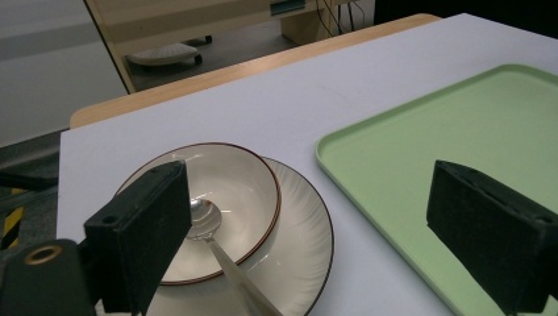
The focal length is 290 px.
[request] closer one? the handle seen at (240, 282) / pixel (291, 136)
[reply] Looks like the handle seen at (240, 282).
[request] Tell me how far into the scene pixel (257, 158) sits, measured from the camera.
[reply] Depth: 21.2 cm.
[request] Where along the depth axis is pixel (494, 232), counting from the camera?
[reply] Roughly 6.9 cm from the viewpoint.
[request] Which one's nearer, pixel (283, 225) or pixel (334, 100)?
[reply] Pixel (283, 225), by the look of it.
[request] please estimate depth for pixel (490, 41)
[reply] 51.3 cm.
